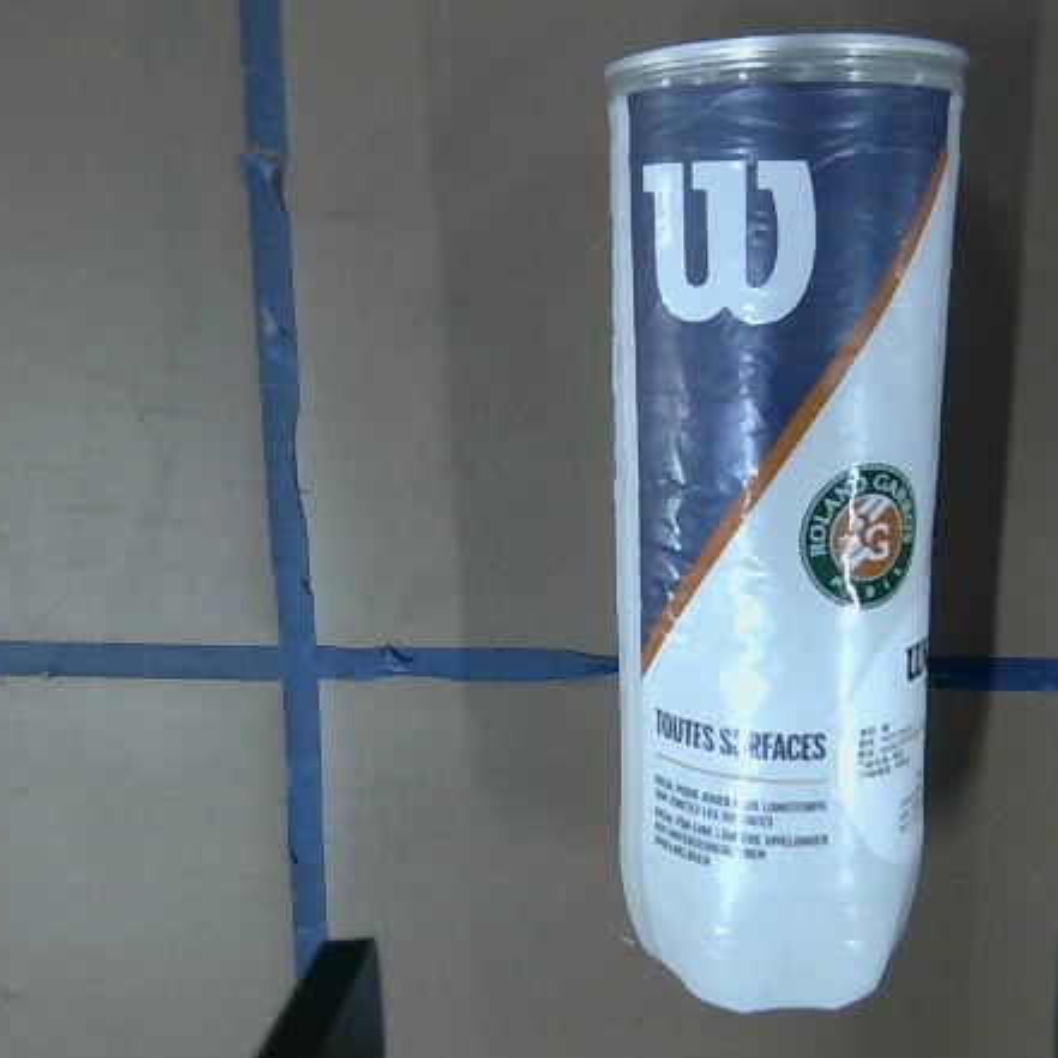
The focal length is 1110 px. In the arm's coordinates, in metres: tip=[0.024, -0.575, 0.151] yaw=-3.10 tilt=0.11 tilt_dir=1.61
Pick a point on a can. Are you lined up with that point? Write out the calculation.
Can: pixel (785, 166)
Spot straight below the gripper: (684, 743)
Offset right in the picture: about 0.019 m
Offset up in the picture: about 0.119 m
Picture right, in the arm's axes = (cos(yaw), sin(yaw)) = (cos(-3.10), sin(-3.10)) = (-0.999, -0.042)
Picture up, in the arm's axes = (-sin(yaw), cos(yaw)) = (0.042, -0.999)
Move = offset right * picture right + offset up * picture up = 0.019 * (-0.999, -0.042) + 0.119 * (0.042, -0.999) = (-0.014, -0.120) m
New position = tip + move = (0.024, -0.575) + (-0.014, -0.120) = (0.010, -0.695) m
Length of the move = sqrt((-0.014)^2 + (-0.120)^2) = 0.121 m
Lined up (within 0.02 m)? 0.121 >= 0.02, so no
